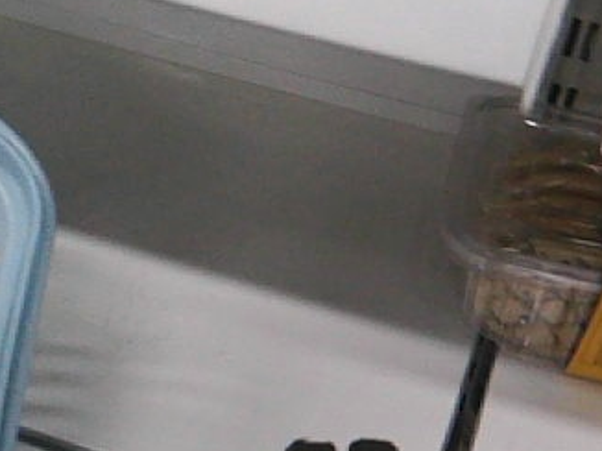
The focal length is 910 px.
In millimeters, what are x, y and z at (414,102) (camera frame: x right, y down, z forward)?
(83, -90, 673)

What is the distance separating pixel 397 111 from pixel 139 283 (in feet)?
0.803

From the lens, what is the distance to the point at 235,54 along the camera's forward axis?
707 mm

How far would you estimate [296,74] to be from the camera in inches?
27.43

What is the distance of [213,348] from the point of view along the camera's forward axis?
20.04 inches

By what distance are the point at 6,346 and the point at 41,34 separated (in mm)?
488

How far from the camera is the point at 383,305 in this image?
53.9 cm

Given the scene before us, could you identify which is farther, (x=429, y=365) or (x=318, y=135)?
(x=318, y=135)

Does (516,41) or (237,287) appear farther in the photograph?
(237,287)

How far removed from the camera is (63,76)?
71.1 cm

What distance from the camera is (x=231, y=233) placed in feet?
1.913

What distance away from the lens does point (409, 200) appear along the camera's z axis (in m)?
0.615

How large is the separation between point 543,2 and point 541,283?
0.829ft

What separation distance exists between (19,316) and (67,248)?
243mm

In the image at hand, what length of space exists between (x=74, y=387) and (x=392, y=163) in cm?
27.5

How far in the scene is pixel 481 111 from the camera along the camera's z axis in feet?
1.794

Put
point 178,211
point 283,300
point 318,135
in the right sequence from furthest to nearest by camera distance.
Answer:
1. point 318,135
2. point 178,211
3. point 283,300

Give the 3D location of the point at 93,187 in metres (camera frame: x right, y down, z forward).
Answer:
(-0.135, -0.024, 0.612)

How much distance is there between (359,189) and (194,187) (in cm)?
11.0

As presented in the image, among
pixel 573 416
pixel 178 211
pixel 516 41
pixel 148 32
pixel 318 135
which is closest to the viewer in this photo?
pixel 516 41

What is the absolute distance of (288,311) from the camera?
0.532 meters

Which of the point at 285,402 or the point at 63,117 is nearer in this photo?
the point at 285,402

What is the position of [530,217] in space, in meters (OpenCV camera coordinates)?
(0.119, -0.004, 0.471)
